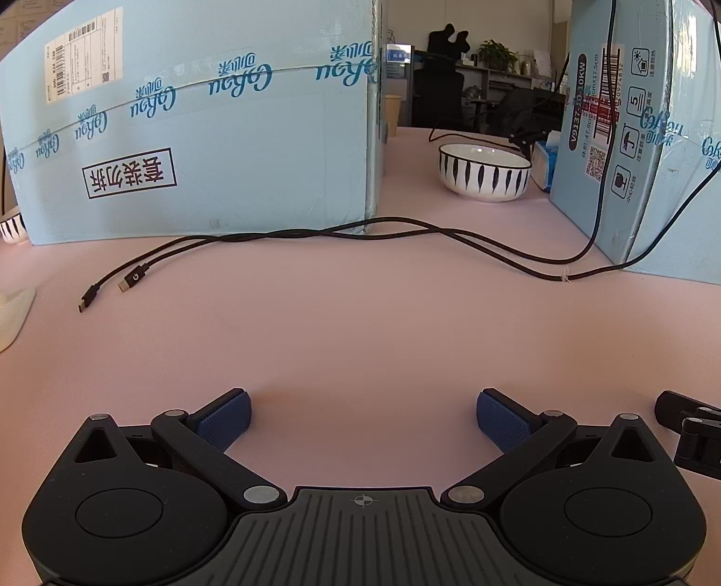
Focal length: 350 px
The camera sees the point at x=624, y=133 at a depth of 222 mm.
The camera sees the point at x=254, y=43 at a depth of 197 mm.
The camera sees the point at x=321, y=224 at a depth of 281 mm.
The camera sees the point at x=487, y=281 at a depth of 235 mm.
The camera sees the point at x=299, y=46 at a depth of 198 mm.
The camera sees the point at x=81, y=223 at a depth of 296 mm.
